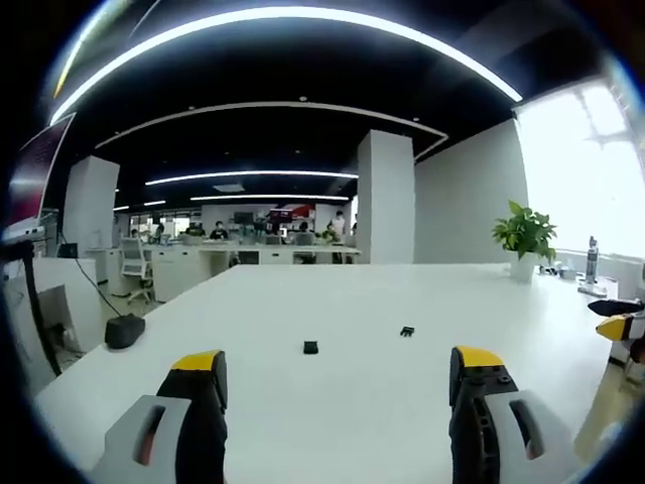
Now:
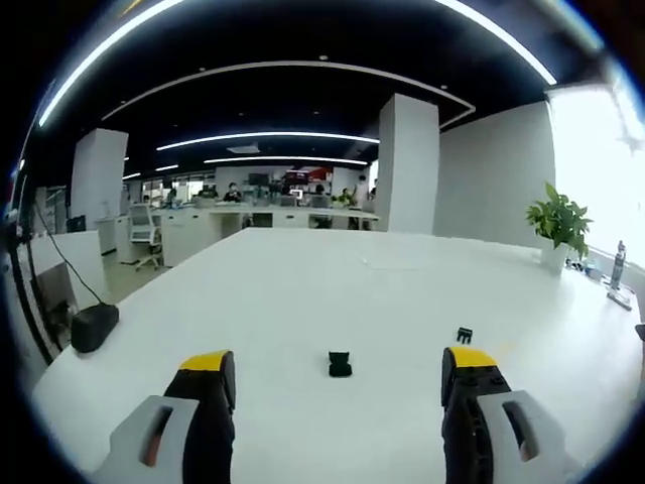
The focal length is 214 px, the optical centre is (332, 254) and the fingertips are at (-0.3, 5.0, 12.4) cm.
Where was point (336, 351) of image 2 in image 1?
[310, 342]
